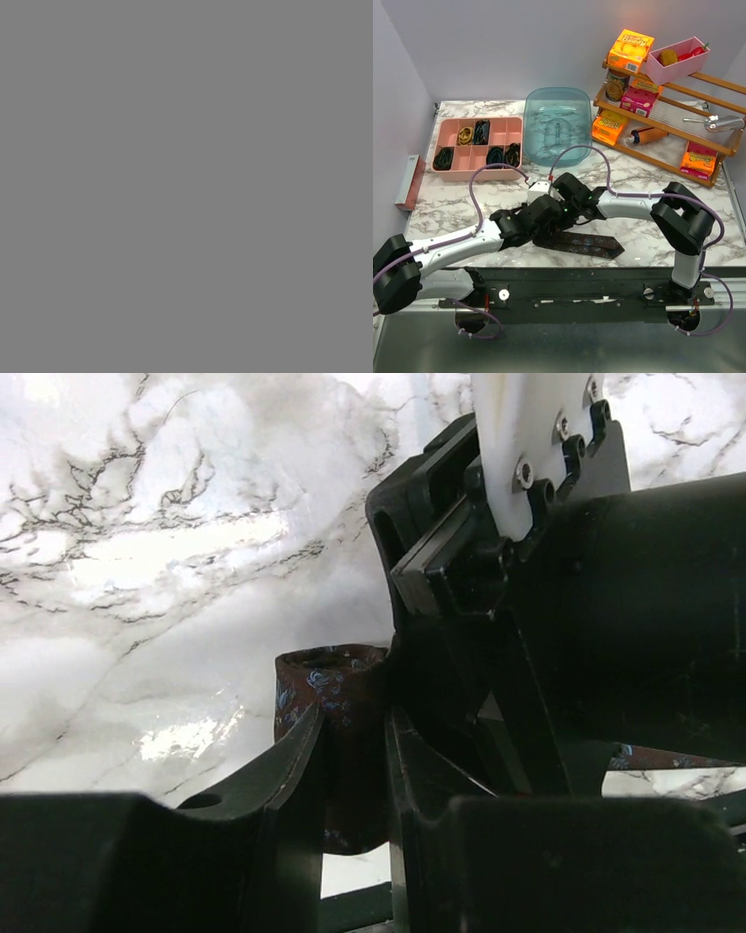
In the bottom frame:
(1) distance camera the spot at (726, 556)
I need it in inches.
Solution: 2.9in
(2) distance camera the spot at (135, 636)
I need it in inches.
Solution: 7.8in
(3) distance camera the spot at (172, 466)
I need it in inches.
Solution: 7.4in
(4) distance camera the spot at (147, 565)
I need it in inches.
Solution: 7.6in
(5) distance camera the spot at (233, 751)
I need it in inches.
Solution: 8.4in
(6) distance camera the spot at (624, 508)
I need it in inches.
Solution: 3.5in
